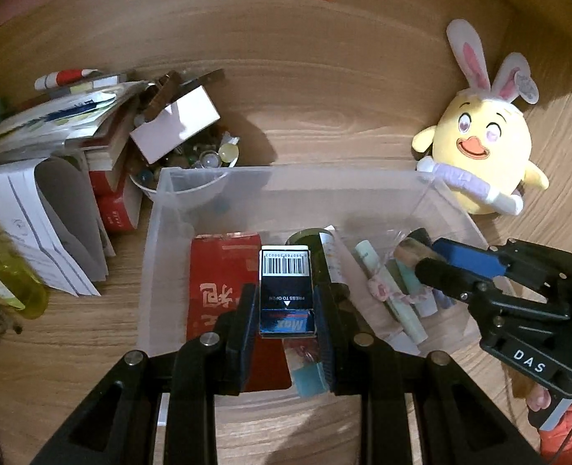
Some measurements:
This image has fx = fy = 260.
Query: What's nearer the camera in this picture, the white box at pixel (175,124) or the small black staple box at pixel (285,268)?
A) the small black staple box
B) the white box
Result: A
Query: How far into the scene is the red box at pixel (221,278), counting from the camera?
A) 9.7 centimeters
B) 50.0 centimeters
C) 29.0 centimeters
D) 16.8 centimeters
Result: D
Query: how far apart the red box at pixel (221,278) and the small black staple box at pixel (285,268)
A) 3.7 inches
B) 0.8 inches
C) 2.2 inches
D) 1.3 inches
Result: C
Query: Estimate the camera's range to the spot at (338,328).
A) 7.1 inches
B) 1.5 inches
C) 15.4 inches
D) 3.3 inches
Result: D
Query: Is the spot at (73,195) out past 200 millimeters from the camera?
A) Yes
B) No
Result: B
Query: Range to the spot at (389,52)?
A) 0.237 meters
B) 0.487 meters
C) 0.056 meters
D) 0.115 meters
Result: A
